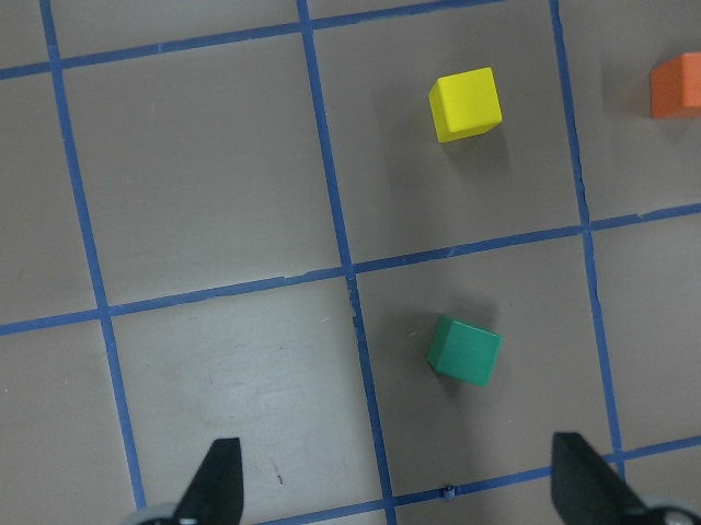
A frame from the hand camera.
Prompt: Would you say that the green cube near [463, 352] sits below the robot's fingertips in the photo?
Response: no

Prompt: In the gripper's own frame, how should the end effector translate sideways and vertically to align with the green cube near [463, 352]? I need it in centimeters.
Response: 8.3 right, 5.4 down

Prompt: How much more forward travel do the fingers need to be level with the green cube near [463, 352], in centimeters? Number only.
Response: 28.8

